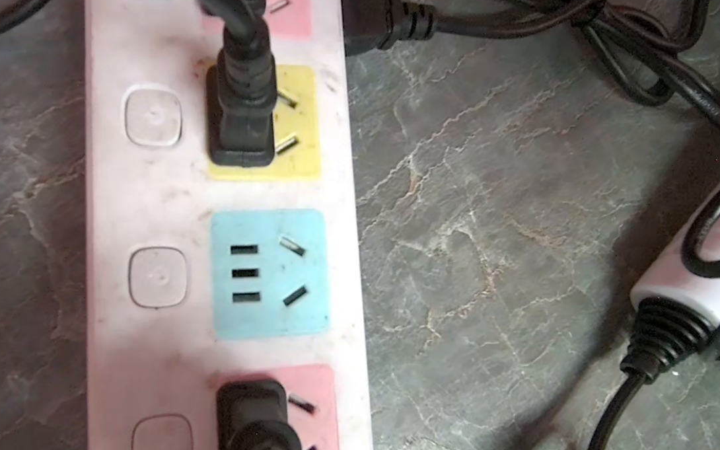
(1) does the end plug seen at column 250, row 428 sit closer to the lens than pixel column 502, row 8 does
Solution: Yes.
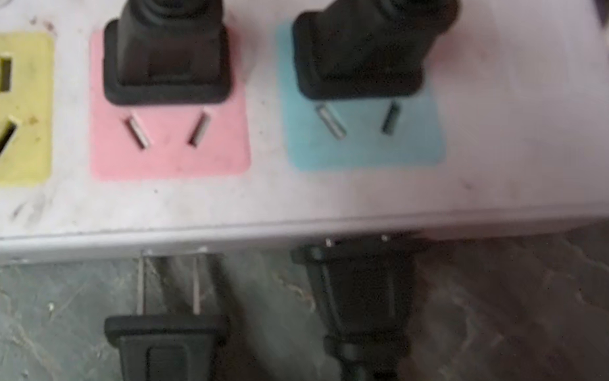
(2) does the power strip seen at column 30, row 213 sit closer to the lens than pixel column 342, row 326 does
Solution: Yes.
